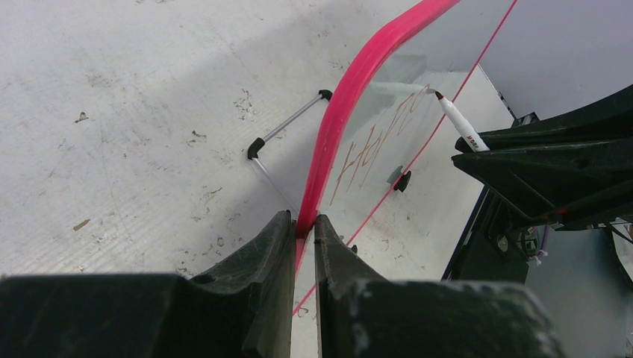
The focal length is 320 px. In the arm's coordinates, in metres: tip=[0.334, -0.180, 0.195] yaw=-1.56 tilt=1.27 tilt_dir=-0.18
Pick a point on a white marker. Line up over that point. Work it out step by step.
White marker: at (464, 128)
Going straight down, the gripper lands at: (204, 255)
Error right in the image: about 0.139 m
Error up in the image: about 0.087 m
Image right, in the arm's axes = (cos(yaw), sin(yaw)) = (cos(-1.56), sin(-1.56)) = (0.011, -1.000)
Image up, in the arm's axes = (-sin(yaw), cos(yaw)) = (1.000, 0.011)
Move = error right * image right + error up * image up = 0.139 * (0.011, -1.000) + 0.087 * (1.000, 0.011) = (0.089, -0.138) m
Goal = tip + move = (0.334, -0.180) + (0.089, -0.138) = (0.423, -0.318) m
Length of the move = sqrt(0.089^2 + (-0.138)^2) = 0.164 m
Lined up before moving (within 0.02 m)? 0.164 >= 0.02, so no
